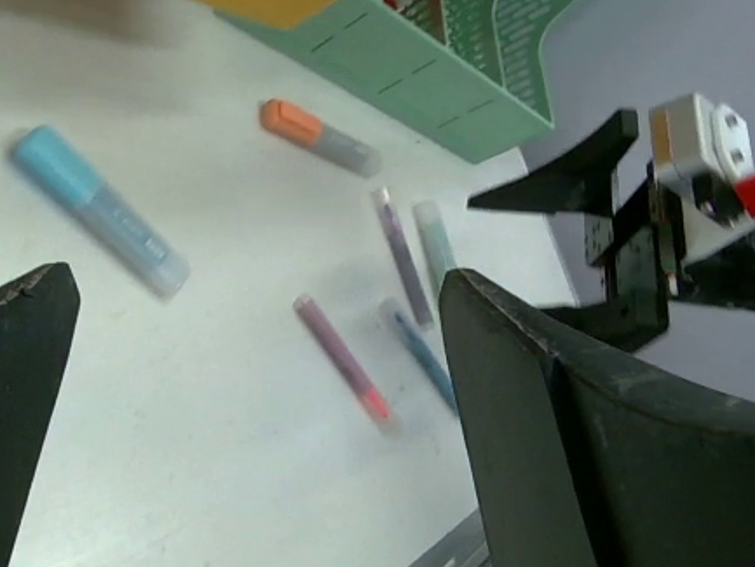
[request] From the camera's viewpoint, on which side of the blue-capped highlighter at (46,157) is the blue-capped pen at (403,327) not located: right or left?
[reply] Left.
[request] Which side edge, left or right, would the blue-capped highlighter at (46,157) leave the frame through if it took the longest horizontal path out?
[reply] Right.
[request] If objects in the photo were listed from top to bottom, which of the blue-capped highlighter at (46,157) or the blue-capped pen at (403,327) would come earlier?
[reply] The blue-capped highlighter.
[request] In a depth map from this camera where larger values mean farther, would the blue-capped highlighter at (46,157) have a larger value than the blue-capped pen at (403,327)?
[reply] No.
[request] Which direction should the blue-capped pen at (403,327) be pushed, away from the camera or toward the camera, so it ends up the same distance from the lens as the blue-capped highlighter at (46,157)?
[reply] Toward the camera.
